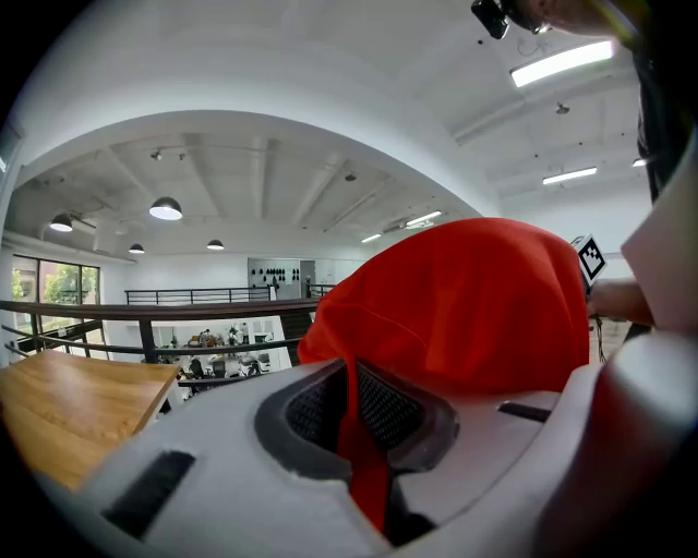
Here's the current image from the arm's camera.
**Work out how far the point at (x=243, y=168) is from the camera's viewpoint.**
3.01 m

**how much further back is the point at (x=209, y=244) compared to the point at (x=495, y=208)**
1.25 m

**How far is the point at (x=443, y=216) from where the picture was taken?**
4.62 m

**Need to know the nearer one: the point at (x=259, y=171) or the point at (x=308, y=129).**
the point at (x=308, y=129)

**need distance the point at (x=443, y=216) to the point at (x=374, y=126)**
4.42 m

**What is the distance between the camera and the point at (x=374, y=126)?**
1.21 m

